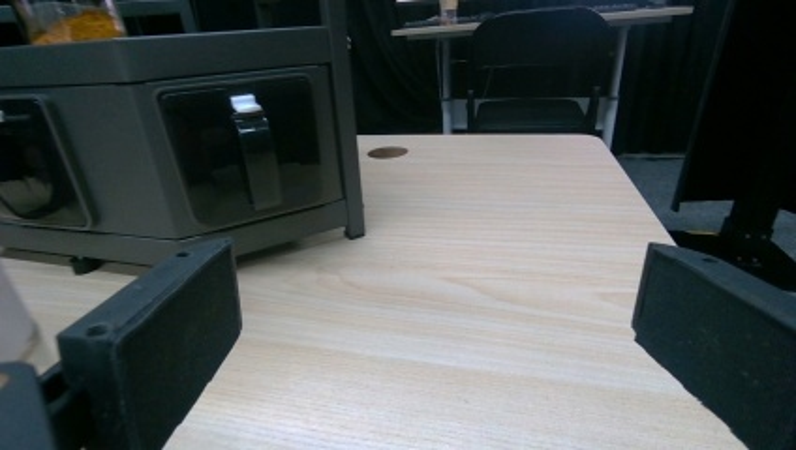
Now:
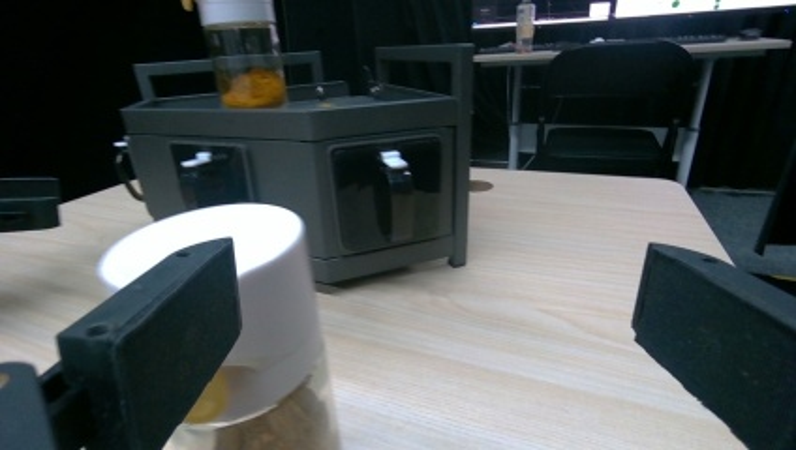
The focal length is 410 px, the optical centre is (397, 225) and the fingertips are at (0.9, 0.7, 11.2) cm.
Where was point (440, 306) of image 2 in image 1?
[326, 285]
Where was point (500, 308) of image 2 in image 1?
[398, 281]
